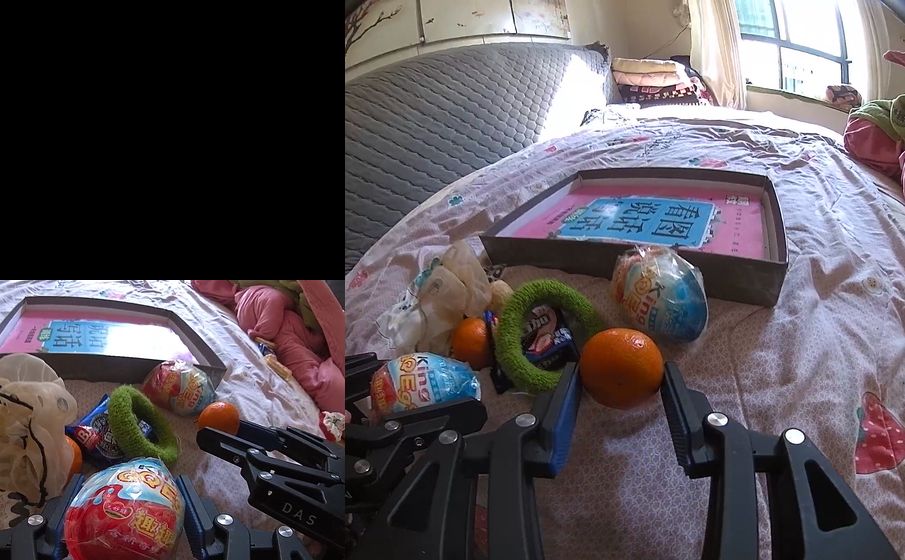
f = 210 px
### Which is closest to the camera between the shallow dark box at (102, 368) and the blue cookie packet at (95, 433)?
blue cookie packet

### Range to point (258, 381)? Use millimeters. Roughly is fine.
404

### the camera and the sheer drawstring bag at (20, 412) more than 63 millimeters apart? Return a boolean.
true

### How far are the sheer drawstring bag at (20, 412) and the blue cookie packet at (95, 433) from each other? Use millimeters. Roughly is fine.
65

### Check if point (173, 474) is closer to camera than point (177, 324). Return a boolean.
true

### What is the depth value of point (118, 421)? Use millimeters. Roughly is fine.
149

